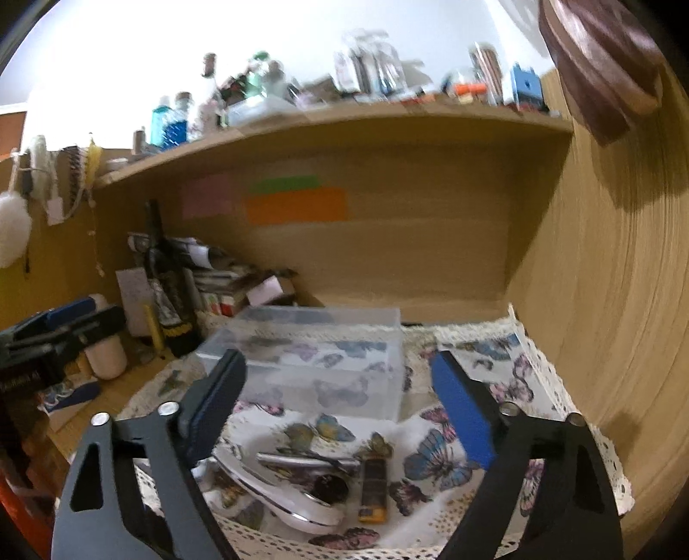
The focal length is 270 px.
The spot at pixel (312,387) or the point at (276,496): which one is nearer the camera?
the point at (276,496)
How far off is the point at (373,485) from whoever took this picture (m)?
0.192 m
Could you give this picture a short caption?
A gripper reaches toward small items on a patterned cloth beneath a cluttered wooden shelf.
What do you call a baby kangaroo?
a joey
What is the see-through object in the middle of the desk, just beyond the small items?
It is a clear plastic container.
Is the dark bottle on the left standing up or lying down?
standing up
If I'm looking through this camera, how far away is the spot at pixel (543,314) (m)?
0.303 m
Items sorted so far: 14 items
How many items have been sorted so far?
14 items
